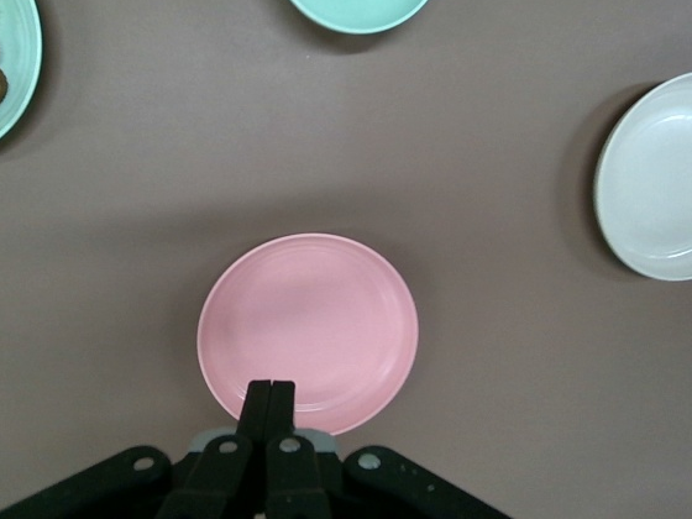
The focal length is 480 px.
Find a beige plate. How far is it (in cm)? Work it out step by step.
Position in the image: (648, 181)
Opposite edges: (642, 97), (642, 274)
Span in the image = 274 - 97 = 177 px
Actual span: about 17.0 cm
Depth = focal length * actual span / span in the image = 480 * 17.0 / 177 = 46.1 cm
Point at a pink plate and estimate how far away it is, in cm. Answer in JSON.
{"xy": [309, 331], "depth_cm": 44.7}
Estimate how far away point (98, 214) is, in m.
0.407
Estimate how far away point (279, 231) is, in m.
0.429
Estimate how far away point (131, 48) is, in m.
0.384
